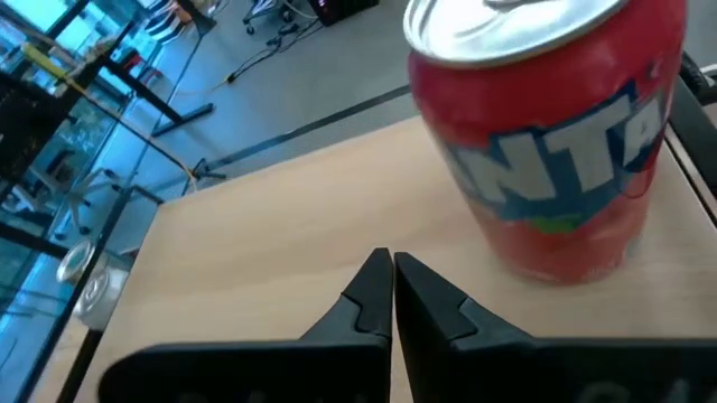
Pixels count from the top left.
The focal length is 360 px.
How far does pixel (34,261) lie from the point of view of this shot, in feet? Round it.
9 feet or so.
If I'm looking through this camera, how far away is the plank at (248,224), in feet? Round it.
1 foot or so.
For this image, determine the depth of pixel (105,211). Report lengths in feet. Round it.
The camera is 9 feet from pixel (105,211).
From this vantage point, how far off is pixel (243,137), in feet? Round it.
Roughly 8 feet.
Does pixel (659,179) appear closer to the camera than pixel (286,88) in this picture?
yep
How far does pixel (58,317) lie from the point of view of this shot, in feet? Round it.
I'd say 8 feet.
